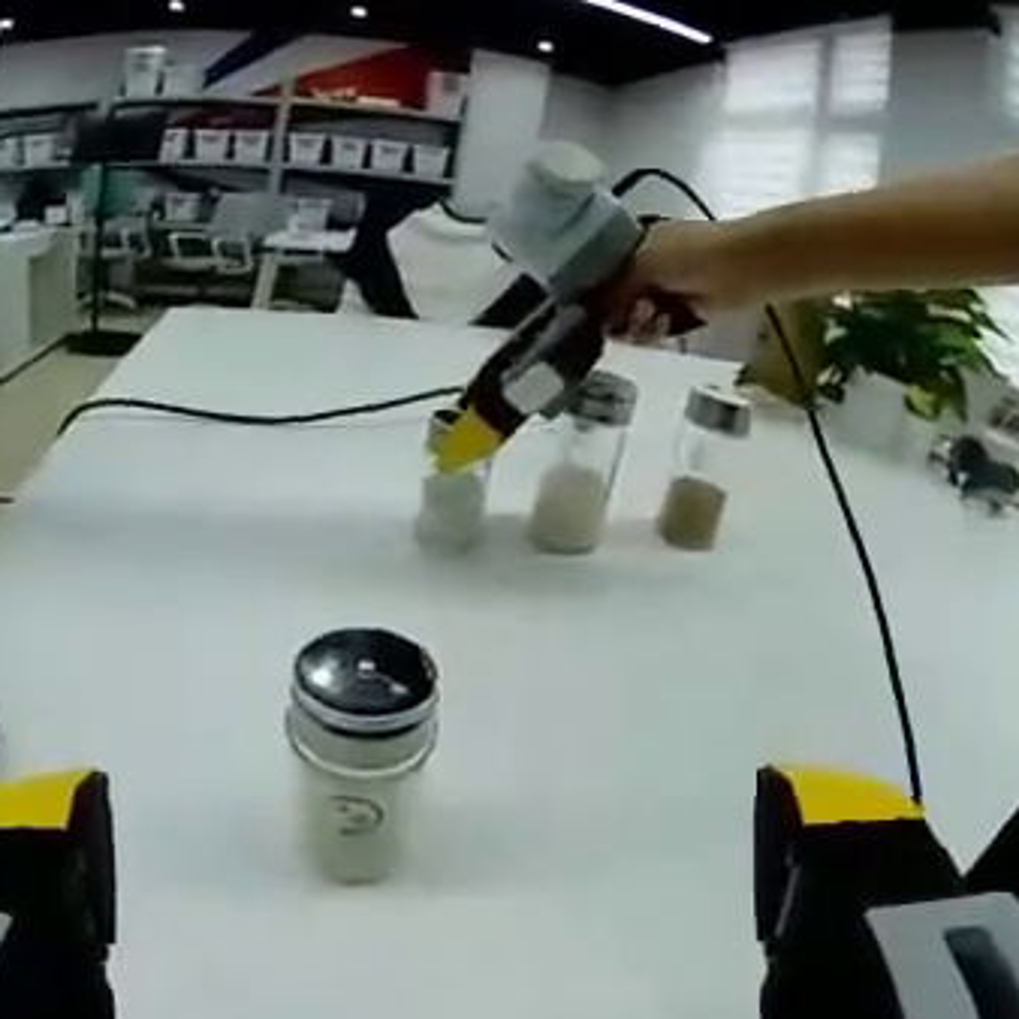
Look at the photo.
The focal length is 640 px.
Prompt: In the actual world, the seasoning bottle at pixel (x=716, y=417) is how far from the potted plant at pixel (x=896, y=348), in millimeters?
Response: About 712 mm.

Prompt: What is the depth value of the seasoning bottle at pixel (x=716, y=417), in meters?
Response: Around 0.440 m.

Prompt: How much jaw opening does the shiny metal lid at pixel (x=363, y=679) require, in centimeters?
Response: It's about 4.2 cm across.

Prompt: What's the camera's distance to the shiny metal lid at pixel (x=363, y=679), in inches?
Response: The depth is 7.0 in.

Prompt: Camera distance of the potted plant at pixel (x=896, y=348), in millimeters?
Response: About 837 mm.

